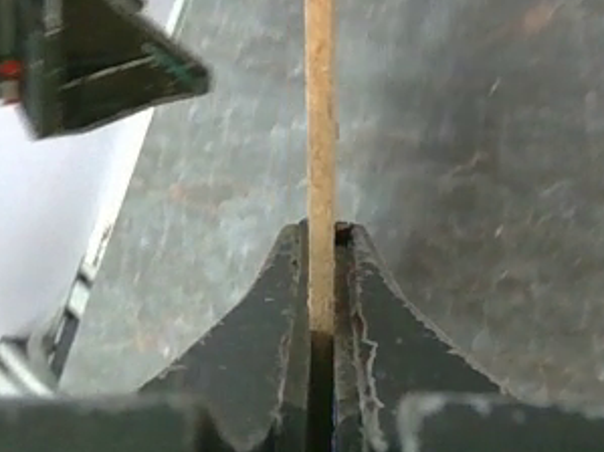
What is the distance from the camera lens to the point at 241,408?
2.98 inches

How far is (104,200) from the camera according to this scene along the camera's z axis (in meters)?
0.697

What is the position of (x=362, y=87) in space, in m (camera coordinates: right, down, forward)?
(0.034, -0.077, 0.481)

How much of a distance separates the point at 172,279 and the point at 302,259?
1.499 feet

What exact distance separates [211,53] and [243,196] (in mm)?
107

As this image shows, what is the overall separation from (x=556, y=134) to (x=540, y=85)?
2.6cm

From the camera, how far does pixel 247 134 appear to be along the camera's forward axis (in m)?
0.540

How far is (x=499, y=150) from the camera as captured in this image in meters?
0.417

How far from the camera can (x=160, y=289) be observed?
0.578m

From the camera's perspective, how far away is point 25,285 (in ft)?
2.290

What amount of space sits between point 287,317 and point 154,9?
615 mm

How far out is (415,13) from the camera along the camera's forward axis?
46.2 cm

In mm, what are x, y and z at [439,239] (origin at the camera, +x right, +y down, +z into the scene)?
(69, 6, 434)

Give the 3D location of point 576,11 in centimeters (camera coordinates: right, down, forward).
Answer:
(12.9, -10.1, 39.7)

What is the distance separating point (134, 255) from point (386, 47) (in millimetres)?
236

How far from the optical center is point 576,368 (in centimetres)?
37.9

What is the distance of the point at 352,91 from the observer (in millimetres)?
485

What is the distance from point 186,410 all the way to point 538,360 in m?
0.377
